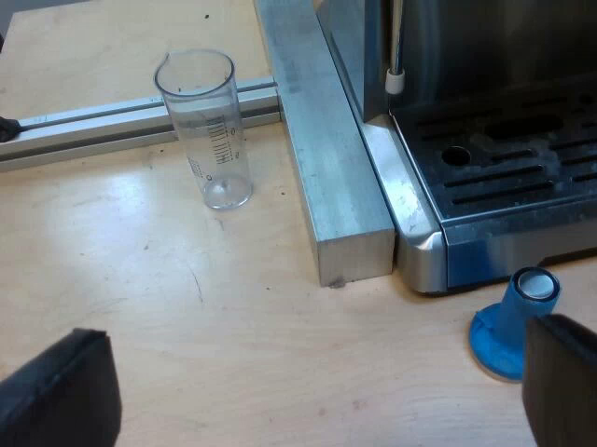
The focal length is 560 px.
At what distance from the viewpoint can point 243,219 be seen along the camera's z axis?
1.453 feet

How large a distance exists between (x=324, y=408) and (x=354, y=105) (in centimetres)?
22.8

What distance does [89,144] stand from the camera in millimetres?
497

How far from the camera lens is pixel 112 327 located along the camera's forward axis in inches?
15.34

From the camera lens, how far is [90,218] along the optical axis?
45.6 cm

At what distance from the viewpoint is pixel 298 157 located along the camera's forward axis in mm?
407

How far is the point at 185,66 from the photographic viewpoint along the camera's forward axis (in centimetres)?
39.3

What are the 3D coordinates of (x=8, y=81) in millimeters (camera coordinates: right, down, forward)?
(-306, -162, 588)

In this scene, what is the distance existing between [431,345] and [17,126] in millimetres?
386

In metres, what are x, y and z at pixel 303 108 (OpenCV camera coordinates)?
(-0.002, -0.101, 0.442)

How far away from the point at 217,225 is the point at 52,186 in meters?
0.155

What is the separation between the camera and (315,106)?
0.443 m

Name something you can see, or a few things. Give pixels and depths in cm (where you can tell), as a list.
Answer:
- empty measuring glass (207, 126)
- aluminium rail (85, 126): 48.1 cm
- thick aluminium bar (326, 158): 40.4 cm
- blue tamper (515, 321): 31.6 cm

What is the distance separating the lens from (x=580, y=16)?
15.39 inches

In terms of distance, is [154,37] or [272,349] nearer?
[272,349]

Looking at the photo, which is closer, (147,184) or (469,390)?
(469,390)

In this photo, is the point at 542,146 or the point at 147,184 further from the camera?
the point at 147,184

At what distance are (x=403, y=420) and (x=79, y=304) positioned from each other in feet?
0.775
